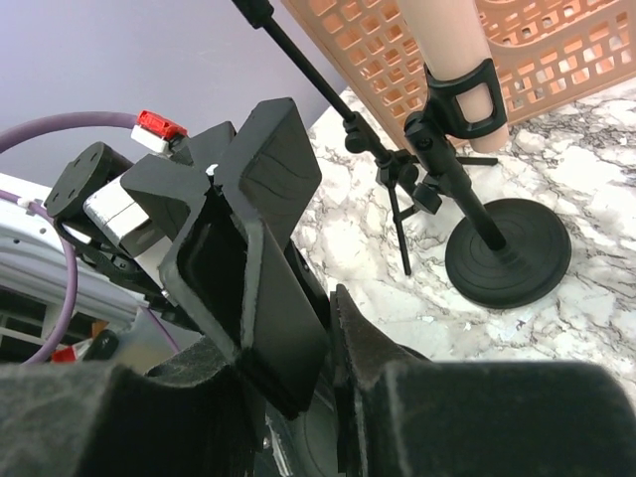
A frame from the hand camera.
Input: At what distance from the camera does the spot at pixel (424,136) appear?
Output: That's 25.2 centimetres.
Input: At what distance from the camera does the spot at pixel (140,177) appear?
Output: That's 15.6 centimetres.
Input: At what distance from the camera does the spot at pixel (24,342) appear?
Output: That's 228.7 centimetres.
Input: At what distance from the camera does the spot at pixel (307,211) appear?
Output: That's 60.8 centimetres.
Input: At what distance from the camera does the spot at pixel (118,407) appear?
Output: That's 3.5 centimetres.
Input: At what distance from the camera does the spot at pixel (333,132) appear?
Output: That's 66.8 centimetres.
